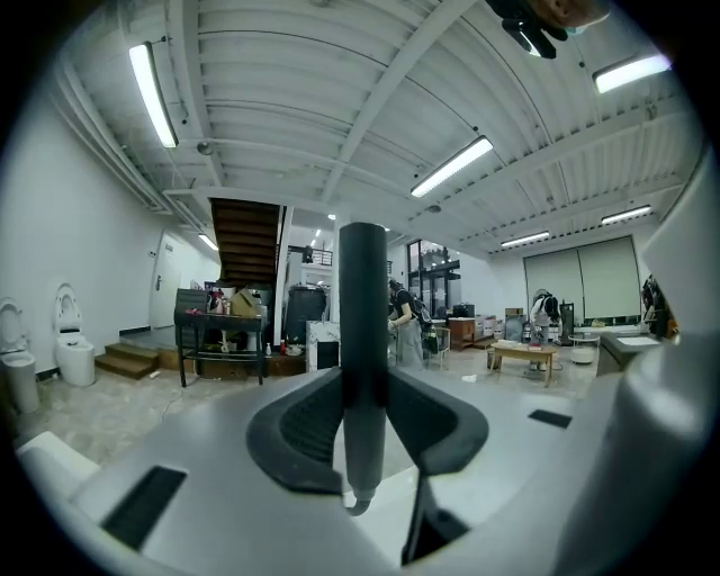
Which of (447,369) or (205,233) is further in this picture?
(205,233)

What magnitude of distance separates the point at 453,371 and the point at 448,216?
2891mm

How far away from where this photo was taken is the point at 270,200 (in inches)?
91.52

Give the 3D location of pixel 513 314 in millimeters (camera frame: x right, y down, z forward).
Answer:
(4560, 818, 3954)

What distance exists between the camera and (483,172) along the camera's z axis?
1.765 metres

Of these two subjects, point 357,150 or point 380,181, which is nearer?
point 357,150

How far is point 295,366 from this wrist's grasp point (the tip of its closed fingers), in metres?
2.449

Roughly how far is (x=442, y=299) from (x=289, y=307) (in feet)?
19.850

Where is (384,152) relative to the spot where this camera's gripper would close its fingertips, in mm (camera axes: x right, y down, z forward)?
(292, -1688, 1613)

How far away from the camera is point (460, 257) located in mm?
5970

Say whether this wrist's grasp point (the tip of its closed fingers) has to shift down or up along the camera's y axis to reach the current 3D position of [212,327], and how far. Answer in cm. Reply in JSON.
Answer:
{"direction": "down", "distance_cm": 38.1}

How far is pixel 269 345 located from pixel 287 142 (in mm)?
2596

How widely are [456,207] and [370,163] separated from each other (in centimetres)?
157.1

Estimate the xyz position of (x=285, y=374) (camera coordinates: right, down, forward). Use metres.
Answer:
(-1.019, 1.200, 2.064)

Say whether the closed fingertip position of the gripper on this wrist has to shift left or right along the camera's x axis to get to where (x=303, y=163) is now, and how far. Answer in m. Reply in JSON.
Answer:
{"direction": "left", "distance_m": 0.757}

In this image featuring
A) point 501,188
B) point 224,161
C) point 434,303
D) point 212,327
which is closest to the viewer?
point 212,327

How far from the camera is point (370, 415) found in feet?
0.328

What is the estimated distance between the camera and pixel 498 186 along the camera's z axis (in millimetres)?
1740

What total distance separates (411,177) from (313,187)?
4.908 ft

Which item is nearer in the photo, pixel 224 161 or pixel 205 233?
pixel 224 161

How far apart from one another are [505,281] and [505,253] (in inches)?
36.08

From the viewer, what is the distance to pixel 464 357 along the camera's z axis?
294.2 centimetres

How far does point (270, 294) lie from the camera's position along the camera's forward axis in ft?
9.719

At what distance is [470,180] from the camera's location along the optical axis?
77.74 inches

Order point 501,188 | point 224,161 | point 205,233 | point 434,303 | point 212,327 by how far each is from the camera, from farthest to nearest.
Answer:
point 434,303 > point 205,233 > point 501,188 > point 224,161 > point 212,327

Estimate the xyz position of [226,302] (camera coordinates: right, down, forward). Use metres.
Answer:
(-1.713, 0.197, 1.853)

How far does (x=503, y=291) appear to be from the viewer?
445.4cm
